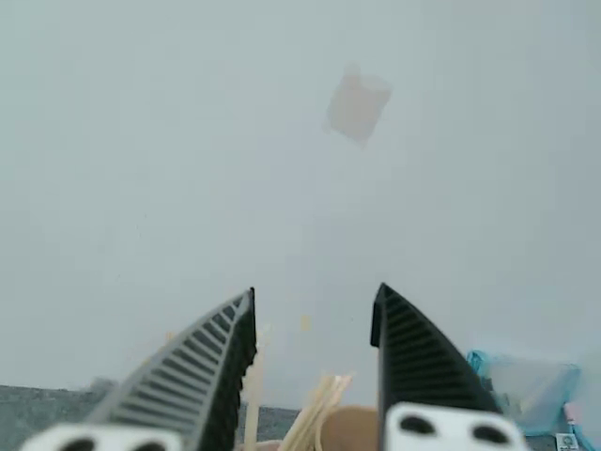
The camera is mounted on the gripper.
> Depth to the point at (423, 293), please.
55.5 centimetres
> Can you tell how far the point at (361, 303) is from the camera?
53.3 centimetres
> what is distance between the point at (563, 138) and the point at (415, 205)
20.8 centimetres
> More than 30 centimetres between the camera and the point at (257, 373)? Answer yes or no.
Yes
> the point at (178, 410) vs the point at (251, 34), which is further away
The point at (251, 34)
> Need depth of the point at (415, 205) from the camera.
51.1 centimetres
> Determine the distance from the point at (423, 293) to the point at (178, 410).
51.3 centimetres
